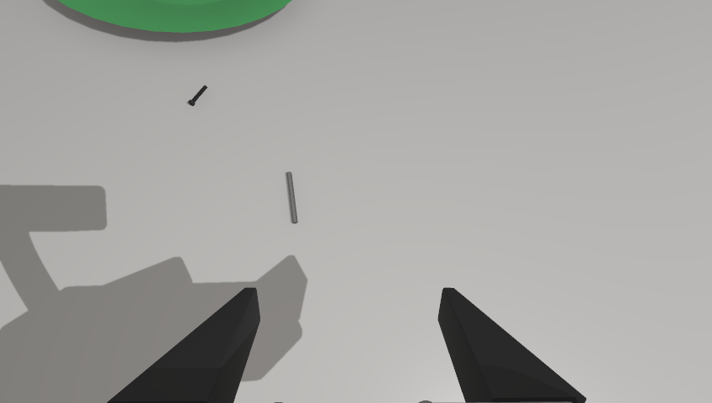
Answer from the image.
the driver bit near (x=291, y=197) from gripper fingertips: 12.2 cm
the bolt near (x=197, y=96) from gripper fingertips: 21.8 cm
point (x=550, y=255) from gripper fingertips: 19.9 cm
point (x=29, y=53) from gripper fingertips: 32.1 cm
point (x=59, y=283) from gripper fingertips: 18.3 cm
